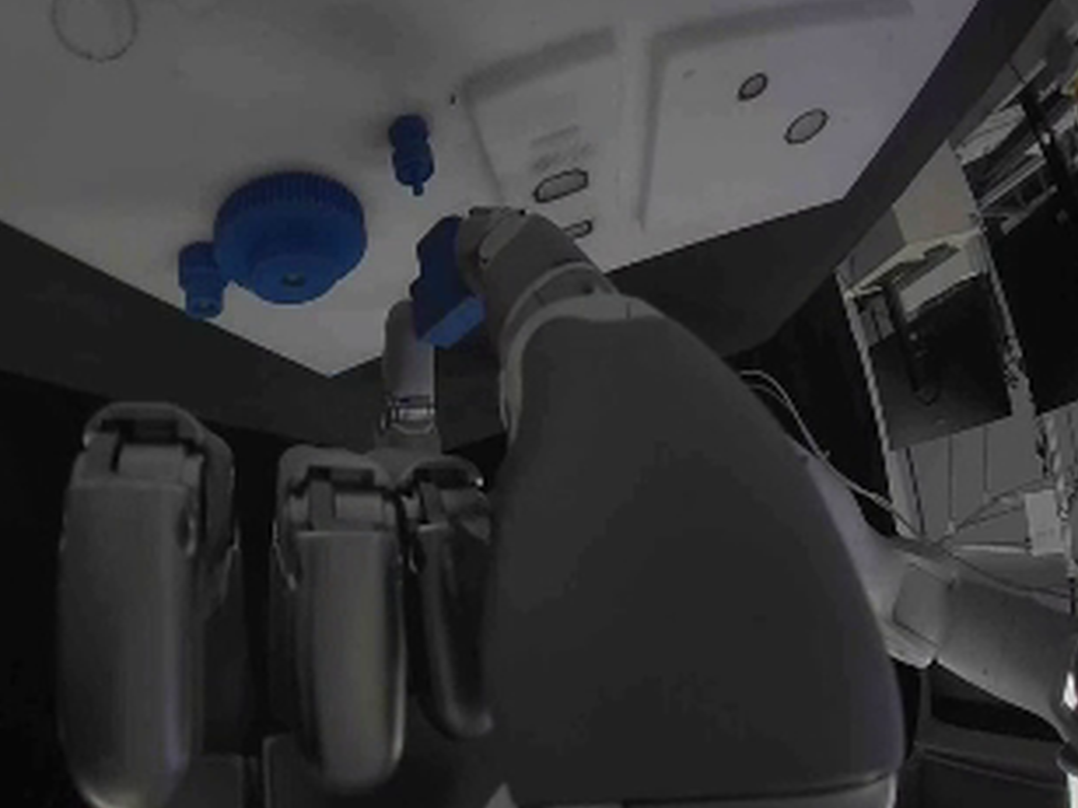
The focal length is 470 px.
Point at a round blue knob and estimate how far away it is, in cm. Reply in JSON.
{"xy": [278, 229], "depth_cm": 15.5}
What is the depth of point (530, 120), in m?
0.153
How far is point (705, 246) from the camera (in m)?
0.299
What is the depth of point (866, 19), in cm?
12.3
